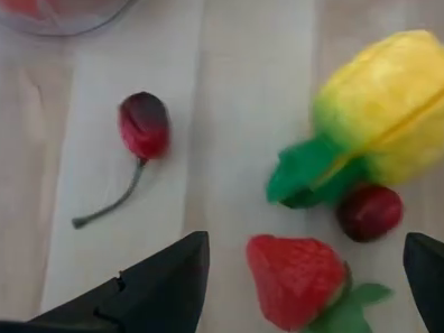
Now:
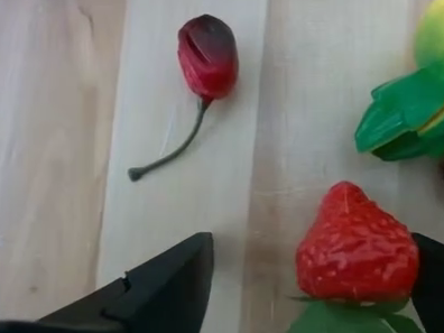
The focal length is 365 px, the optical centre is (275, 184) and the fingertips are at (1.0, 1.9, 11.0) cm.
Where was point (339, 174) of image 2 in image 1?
[257, 219]
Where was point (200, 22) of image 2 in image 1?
[137, 99]
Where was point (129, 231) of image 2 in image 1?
[71, 270]
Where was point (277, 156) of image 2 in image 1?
[206, 204]
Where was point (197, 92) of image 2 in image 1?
[135, 154]
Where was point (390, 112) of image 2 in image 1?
[291, 172]
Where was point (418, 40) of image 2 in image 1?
[313, 116]
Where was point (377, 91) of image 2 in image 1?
[282, 154]
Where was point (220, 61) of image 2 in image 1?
[154, 130]
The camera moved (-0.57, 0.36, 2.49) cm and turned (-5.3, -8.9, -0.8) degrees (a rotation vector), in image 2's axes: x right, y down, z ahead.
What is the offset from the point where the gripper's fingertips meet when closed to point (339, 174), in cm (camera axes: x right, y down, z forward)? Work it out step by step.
Same point in image 1: (257, 219)
Lens distortion: small
Corrected for the turn = (257, 219) rotated by (5.3, 8.9, 0.8) degrees = (314, 185)
Shift in x = 314 − 339 = -25 px
Pixels from centre = 314 − 275 = 39 px
Depth = (focal length × move right − pixels from centre × move ahead) ÷ shift = (365 × (-0.57) − 39 × 2.49) ÷ (-25) = (-208.05 − 97.11) ÷ (-25) = -305.16 ÷ (-25) = 12.2 cm
Right of the camera = (x − centre x) × depth ÷ focal length = (339 − 275) × 12.2 ÷ 365 = 2.1 cm
Down from the camera = (y − centre y) × depth ÷ focal length = (174 − 184) × 12.2 ÷ 365 = -0.3 cm
From the fingertips = (right, down, depth) − fingertips = (2.1, -0.3, 12.2) − (1.0, 1.9, 11.0) = (1.1, -2.2, 1.2) cm
Is that point where the fingertips would close? no
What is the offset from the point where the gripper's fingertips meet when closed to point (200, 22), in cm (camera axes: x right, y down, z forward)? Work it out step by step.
Same point in image 1: (137, 99)
Lens distortion: small
Corrected for the turn = (137, 99) rotated by (5.3, 8.9, 0.8) degrees = (197, 66)
Shift in y = 66 − 22 = 44 px
Pixels from centre = 66 − 184 = -118 px
Depth = (focal length × move down − pixels from centre × move ahead) ÷ shift = (365 × 0.36 − (-118) × 2.49) ÷ 44 = (131.4 − (-293.82)) ÷ 44 = 425.22 ÷ 44 = 9.7 cm
Right of the camera = (x − centre x) × depth ÷ focal length = (200 − 275) × 9.7 ÷ 365 = -2.0 cm
Down from the camera = (y − centre y) × depth ÷ focal length = (22 − 184) × 9.7 ÷ 365 = -4.3 cm
From the fingertips = (right, down, depth) − fingertips = (-2.0, -4.3, 9.7) − (1.0, 1.9, 11.0) = (-3.0, -6.2, -1.3) cm
Is that point where the fingertips would close? no
